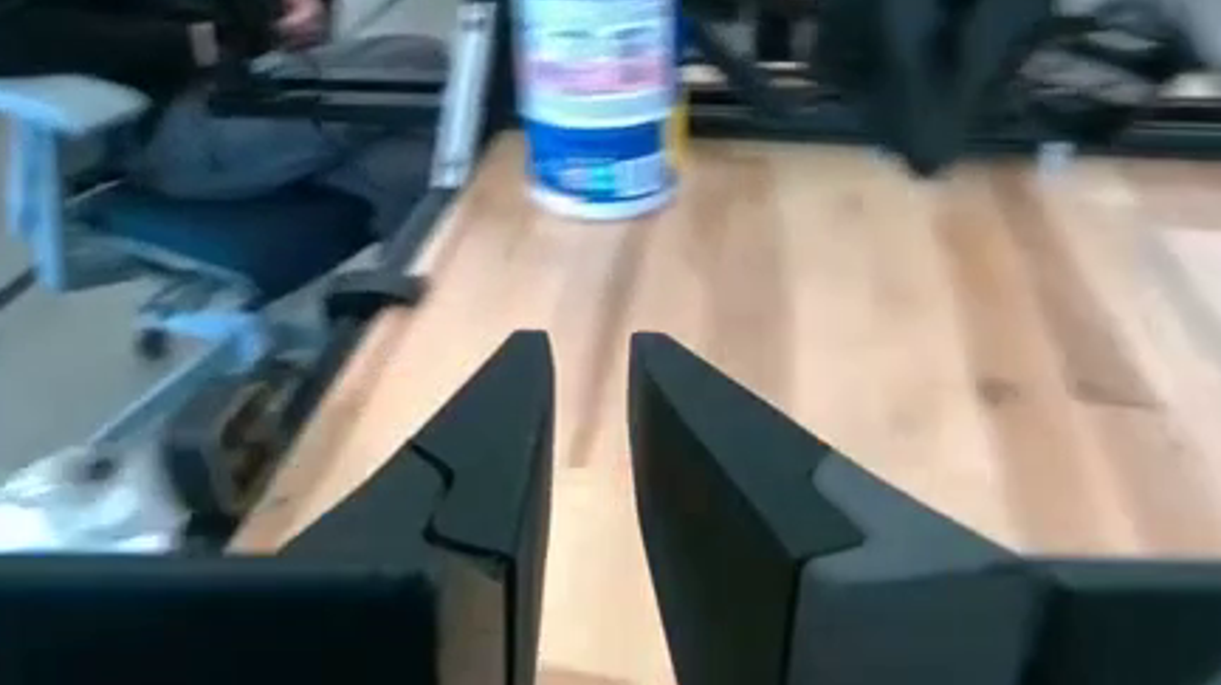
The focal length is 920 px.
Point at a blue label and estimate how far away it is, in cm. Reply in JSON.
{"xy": [593, 164], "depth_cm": 60.2}
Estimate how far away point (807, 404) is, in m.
0.447
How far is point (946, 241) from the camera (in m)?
0.573
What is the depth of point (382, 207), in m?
1.368
